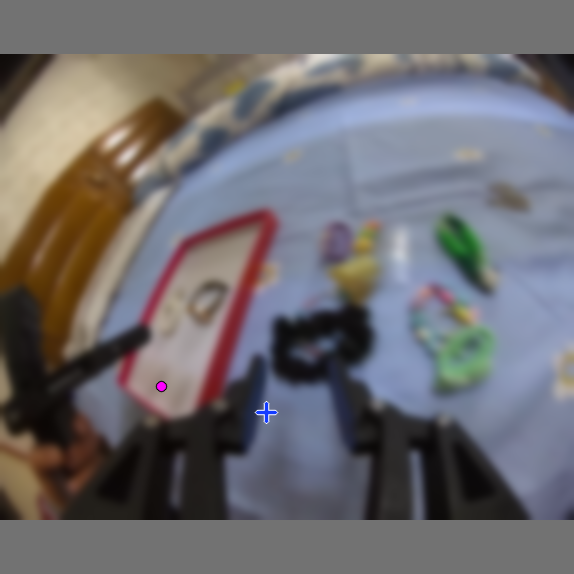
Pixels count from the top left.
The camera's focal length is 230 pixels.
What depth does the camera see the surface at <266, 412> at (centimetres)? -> approx. 17.3 centimetres
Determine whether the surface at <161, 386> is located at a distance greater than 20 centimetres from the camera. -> yep
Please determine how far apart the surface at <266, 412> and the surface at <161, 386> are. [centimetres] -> approx. 17.2 centimetres
